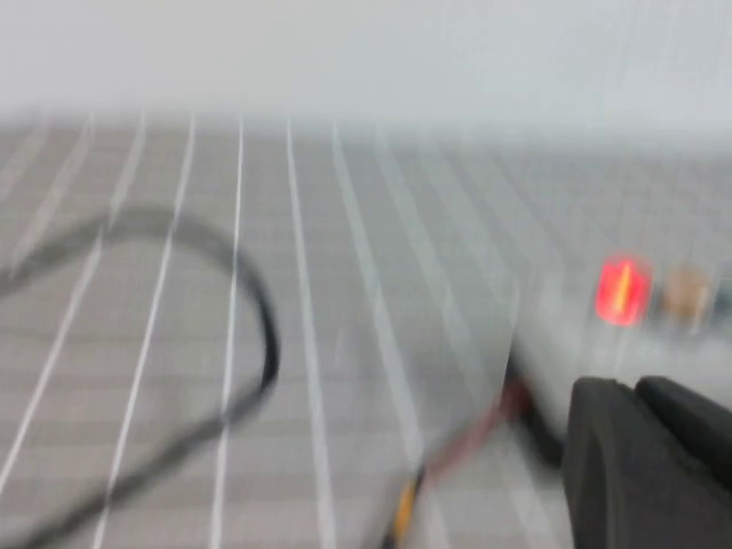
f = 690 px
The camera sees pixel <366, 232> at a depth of 22.6 in.
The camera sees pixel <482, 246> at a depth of 22.3 in.
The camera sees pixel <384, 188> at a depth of 25.8 in.
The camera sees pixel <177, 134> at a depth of 29.0 in.
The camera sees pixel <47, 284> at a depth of 18.9 in.
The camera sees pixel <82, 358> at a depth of 16.2 in.
